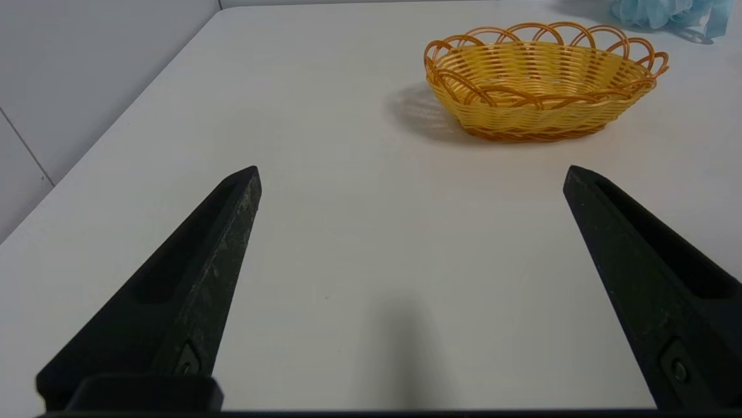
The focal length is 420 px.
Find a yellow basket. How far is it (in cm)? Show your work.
Pixel: (554, 101)
Opposite edges: (429, 84), (656, 79)
Size in pixels = √((656 - 429)² + (84 - 79)²) = 227 px
Real size ≈ 16.1 cm
Distance = focal length × real size / size in pixels = 420 × 16.1 / 227 = 29.8 cm
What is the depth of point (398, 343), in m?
0.204
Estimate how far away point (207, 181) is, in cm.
30.5
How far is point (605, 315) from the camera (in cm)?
21.1
